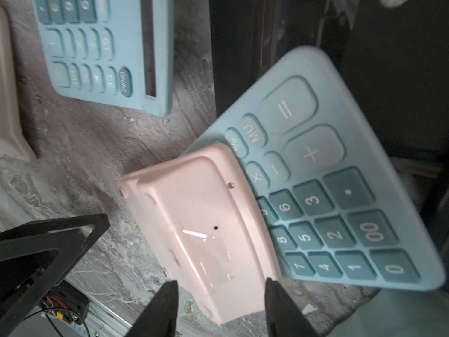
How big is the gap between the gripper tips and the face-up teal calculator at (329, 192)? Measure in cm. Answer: The gap is 6.7 centimetres.
